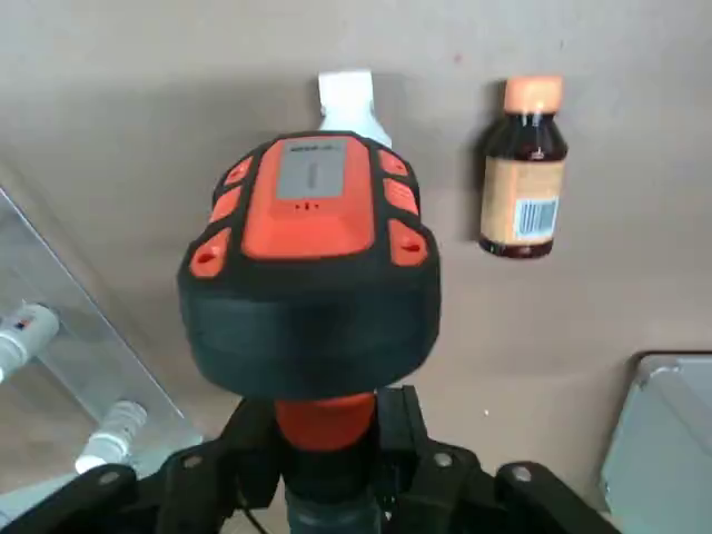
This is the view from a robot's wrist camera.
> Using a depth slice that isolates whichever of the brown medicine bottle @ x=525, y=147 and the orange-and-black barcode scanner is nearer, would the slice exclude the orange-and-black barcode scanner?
No.
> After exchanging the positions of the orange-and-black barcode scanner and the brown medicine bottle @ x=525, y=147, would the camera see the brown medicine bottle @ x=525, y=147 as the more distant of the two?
No.
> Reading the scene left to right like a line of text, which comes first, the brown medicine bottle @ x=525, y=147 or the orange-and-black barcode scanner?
The orange-and-black barcode scanner.
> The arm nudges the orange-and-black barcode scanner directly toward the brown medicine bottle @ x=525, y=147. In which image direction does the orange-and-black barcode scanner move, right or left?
Right.
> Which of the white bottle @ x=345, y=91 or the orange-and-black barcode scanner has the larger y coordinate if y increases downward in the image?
The orange-and-black barcode scanner.
